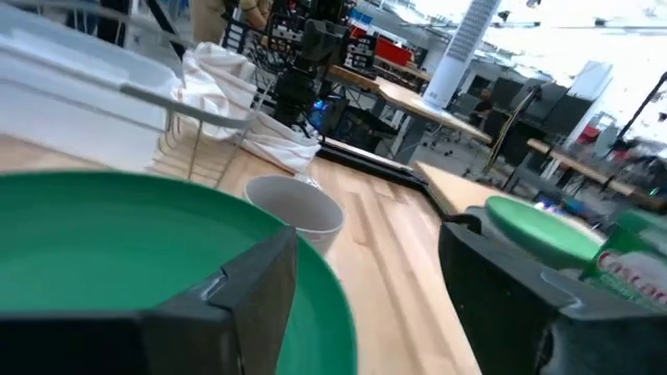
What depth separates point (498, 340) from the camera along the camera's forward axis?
0.073m

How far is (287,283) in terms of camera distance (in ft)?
0.321

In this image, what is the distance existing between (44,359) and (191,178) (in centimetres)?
46.1

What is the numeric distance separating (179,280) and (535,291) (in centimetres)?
26.1

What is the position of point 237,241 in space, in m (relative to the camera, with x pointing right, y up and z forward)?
(-0.081, -0.046, 0.288)

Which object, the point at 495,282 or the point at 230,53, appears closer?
the point at 495,282

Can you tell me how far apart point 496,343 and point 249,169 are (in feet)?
1.755

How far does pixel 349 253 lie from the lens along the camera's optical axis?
18.28 inches

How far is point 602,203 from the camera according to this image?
2868mm

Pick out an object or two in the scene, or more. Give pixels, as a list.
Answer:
- green plate (115, 234)

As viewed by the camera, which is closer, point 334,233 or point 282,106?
point 334,233

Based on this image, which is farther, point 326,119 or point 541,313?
point 326,119

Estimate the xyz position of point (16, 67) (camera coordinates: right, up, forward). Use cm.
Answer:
(-29.9, 11.3, 31.8)

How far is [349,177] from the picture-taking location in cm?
73.6

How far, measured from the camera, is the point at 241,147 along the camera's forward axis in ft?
2.103

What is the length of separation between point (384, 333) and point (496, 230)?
0.458m

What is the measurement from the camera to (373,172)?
81.4 centimetres

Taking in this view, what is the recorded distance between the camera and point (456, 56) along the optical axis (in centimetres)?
221.5
